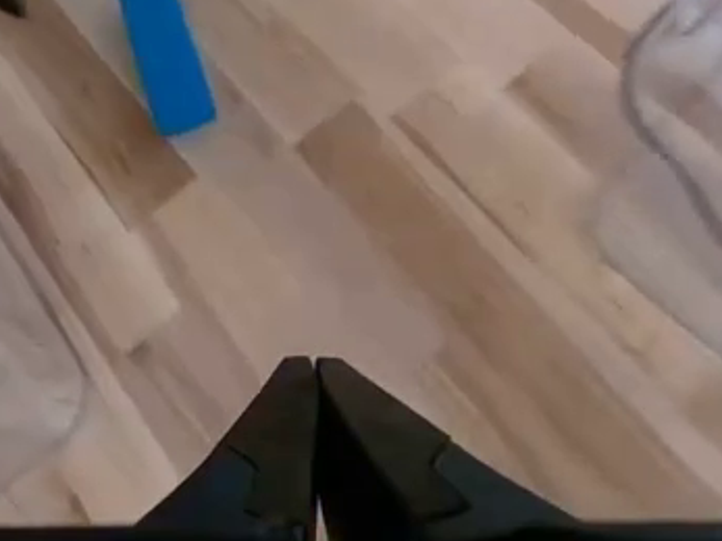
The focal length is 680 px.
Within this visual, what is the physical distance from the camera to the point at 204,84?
32.8cm

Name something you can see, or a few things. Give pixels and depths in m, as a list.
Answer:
- blue bar (165, 53): 0.331 m

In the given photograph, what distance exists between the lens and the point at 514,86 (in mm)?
327

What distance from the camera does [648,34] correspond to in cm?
32.9

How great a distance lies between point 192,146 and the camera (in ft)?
1.086

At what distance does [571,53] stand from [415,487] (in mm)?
304

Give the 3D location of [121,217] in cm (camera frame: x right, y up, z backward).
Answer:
(-11.9, 2.6, -32.3)

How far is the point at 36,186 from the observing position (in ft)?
1.090

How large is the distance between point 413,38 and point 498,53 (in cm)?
4.1

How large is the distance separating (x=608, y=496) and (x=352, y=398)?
0.219 m

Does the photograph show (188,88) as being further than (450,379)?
Yes

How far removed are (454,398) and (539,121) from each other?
13.1cm

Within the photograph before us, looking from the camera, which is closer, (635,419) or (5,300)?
(635,419)

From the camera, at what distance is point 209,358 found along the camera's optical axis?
300mm

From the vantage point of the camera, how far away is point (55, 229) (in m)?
0.324

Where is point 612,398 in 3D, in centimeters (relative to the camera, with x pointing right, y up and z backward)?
(9.8, -5.1, -28.5)

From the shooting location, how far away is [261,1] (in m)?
0.352

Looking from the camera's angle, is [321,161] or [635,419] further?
[321,161]
